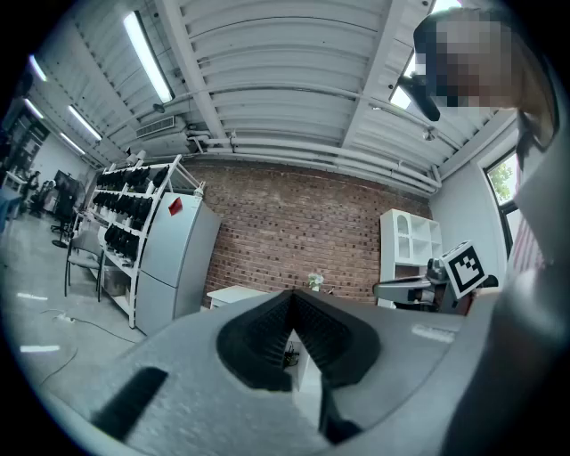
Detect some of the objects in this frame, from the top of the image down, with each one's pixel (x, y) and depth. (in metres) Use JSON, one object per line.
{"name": "white metal rack", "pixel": [178, 178], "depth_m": 1.350}
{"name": "white flower", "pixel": [314, 279], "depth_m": 1.287}
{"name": "white table", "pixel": [223, 297], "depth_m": 0.933}

